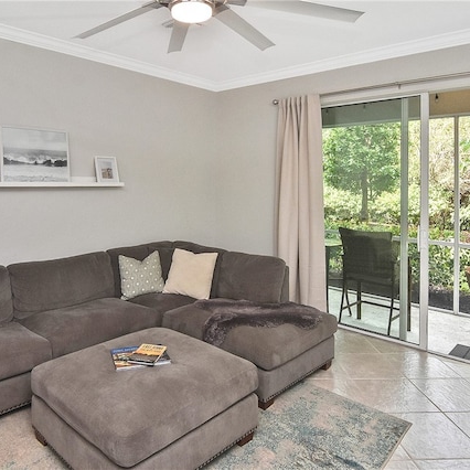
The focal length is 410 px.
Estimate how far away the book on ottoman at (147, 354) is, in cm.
235.4
